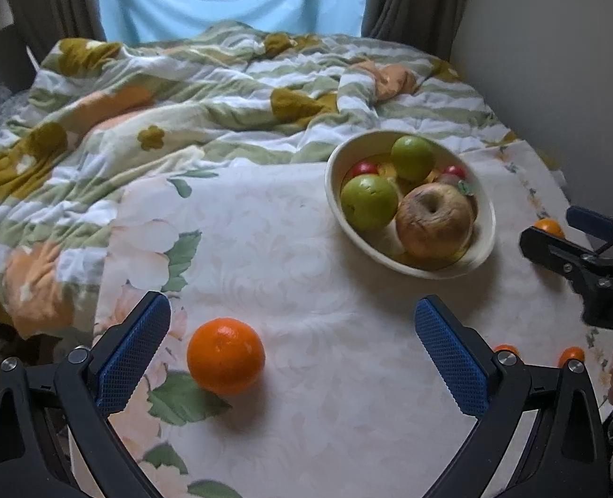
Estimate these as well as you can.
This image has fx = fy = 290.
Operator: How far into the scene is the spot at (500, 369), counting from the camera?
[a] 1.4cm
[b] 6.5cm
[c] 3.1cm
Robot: [b] 6.5cm
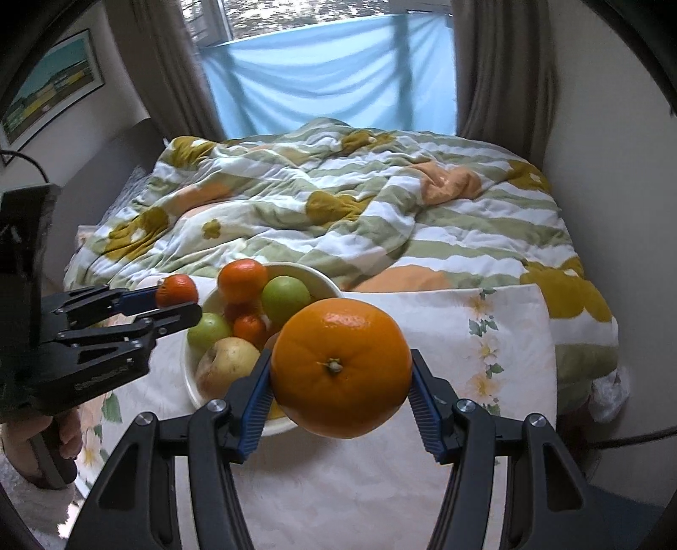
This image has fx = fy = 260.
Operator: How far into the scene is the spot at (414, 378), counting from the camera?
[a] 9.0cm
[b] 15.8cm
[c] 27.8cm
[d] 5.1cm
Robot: [a] 9.0cm
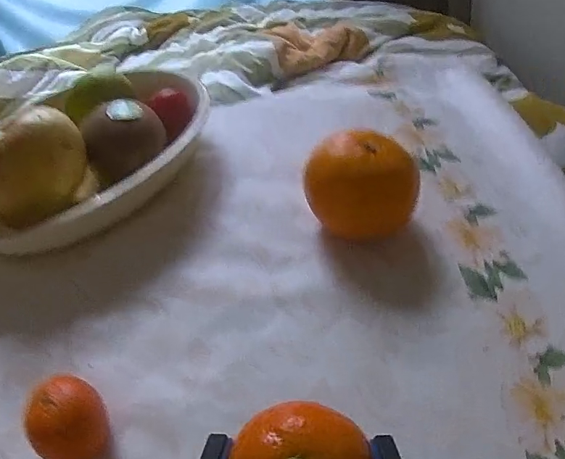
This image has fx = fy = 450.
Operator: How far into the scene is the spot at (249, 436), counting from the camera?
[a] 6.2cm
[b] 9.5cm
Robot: [b] 9.5cm
